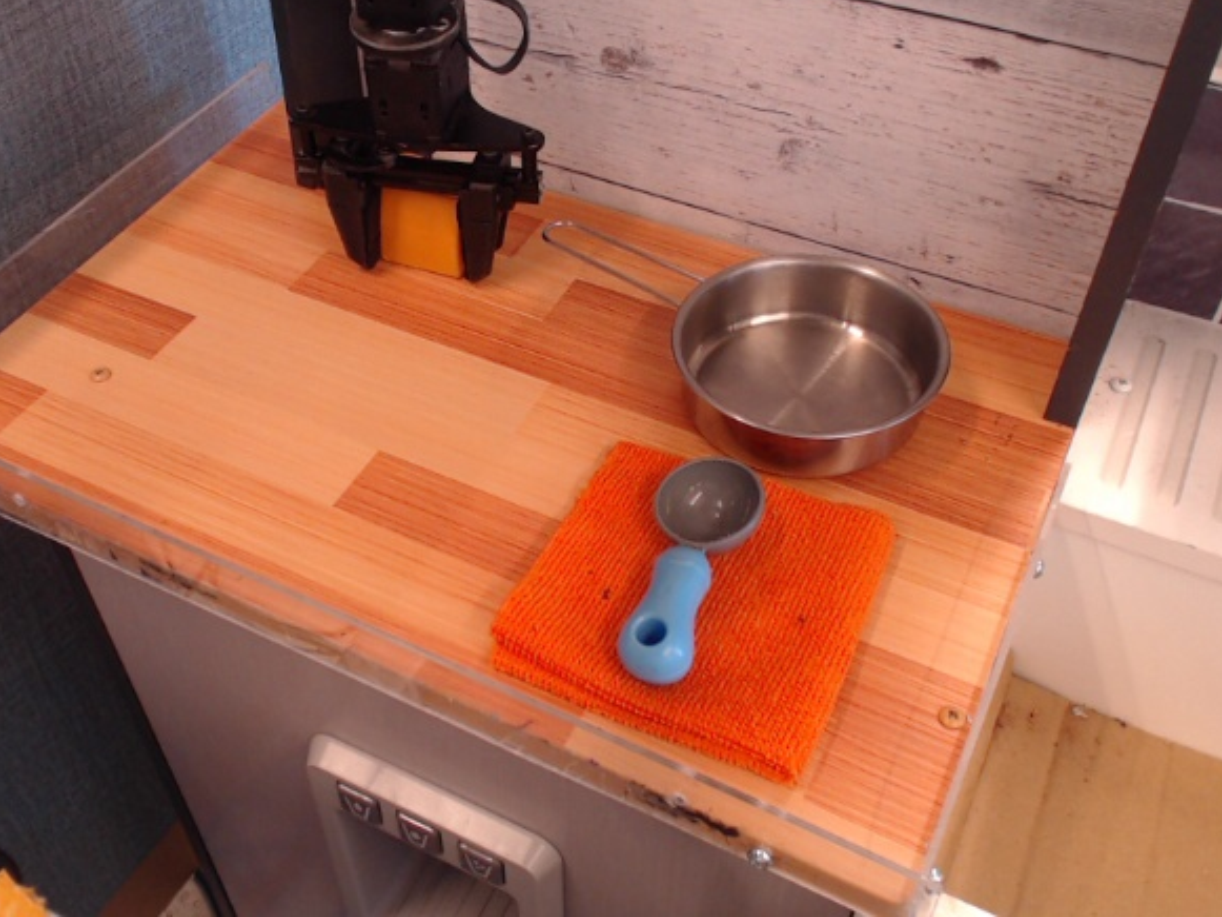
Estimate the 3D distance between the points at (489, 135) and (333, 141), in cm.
6.5
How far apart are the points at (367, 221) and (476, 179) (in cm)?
6.0
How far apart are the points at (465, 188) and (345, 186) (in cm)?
5.0
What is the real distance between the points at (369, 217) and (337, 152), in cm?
3.5
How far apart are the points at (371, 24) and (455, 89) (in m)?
0.050
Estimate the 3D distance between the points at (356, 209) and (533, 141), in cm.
8.0
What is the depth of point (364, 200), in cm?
53.5
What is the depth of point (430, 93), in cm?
48.1
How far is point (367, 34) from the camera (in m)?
0.466
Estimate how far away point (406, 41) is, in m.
0.463
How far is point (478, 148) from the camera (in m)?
0.497
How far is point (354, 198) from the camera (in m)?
0.519
